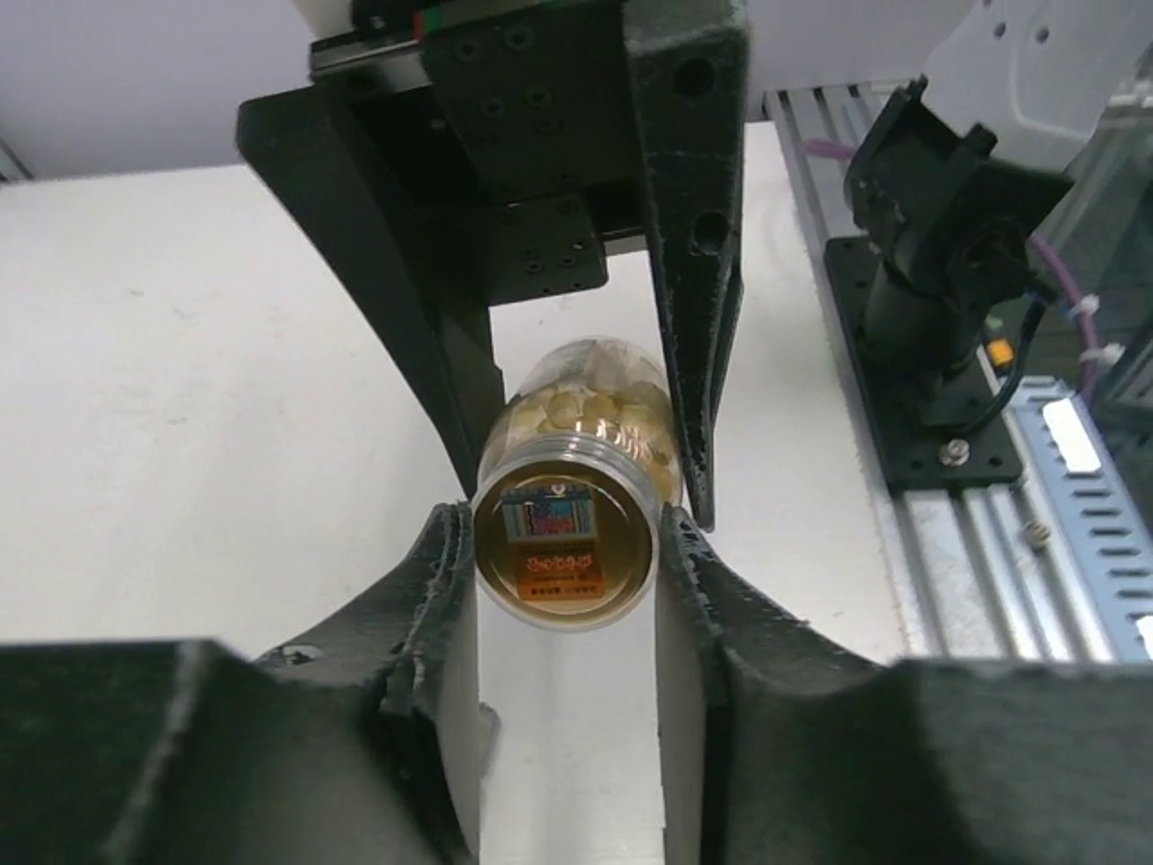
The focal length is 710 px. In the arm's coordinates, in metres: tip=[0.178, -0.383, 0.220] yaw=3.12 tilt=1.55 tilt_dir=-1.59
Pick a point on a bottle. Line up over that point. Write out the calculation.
Bottle: at (579, 460)
Going straight down, the gripper lands at: (577, 525)
Offset right in the picture ≈ 0.002 m
Offset up in the picture ≈ 0.004 m
Picture right, in the arm's axes = (cos(yaw), sin(yaw)) = (cos(3.12), sin(3.12)) = (-1.000, 0.022)
Picture up, in the arm's axes = (-sin(yaw), cos(yaw)) = (-0.022, -1.000)
Move = offset right × picture right + offset up × picture up = 0.002 × (-1.000, 0.022) + 0.004 × (-0.022, -1.000) = (-0.002, -0.004) m
New position = tip + move = (0.178, -0.383) + (-0.002, -0.004) = (0.176, -0.387) m
Length of the move = √((-0.002)² + (-0.004)²) = 0.004 m
Lined up to begin with (within 0.02 m)? 0.004 < 0.02, so yes
